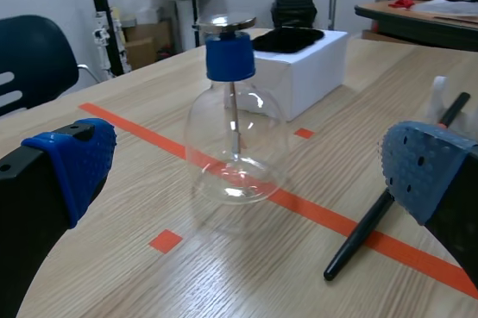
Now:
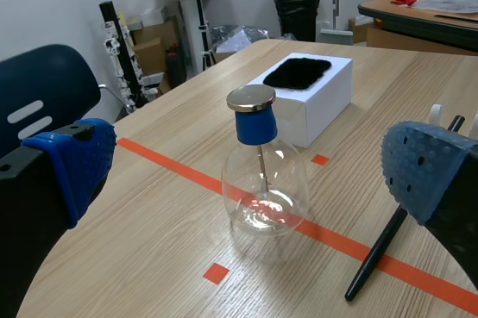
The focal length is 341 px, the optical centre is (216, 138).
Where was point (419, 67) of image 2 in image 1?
[417, 58]
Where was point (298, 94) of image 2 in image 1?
[285, 56]
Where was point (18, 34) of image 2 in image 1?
[3, 13]
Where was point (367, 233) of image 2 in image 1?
[354, 206]
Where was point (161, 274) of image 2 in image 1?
[98, 239]
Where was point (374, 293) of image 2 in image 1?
[361, 273]
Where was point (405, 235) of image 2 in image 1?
[399, 212]
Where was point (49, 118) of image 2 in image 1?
[19, 93]
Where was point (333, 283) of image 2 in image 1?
[310, 259]
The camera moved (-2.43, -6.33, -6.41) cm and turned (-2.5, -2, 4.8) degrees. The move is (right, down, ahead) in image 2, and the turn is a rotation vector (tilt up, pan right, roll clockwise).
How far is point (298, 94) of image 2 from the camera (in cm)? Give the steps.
Match in image 1: (285, 56)
Lens distortion: small
Without the rotation = (285, 56) rotated by (2.5, 2, -4.8) degrees = (290, 33)
Parallax in y = 33 − 94 = -61 px
Pixels from centre = 33 − 138 = -105 px
Depth = (focal length × move down − pixels from centre × move ahead) / parallax = (341 × (-6.33) − (-105) × (-6.41)) / (-61) = (-2158.53 − 673.05) / (-61) = -2831.58 / (-61) = 46.4 cm
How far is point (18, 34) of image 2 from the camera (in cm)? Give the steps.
Match in image 1: (3, 13)
Lens distortion: small
Without the rotation = (3, 13) rotated by (2.5, 2, -4.8) degrees = (6, 17)
Parallax in y = 17 − 34 = -17 px
Pixels from centre = 17 − 138 = -121 px
Depth = (focal length × move down − pixels from centre × move ahead) / parallax = (341 × (-6.33) − (-121) × (-6.41)) / (-17) = (-2158.53 − 775.61) / (-17) = -2934.14 / (-17) = 172.6 cm
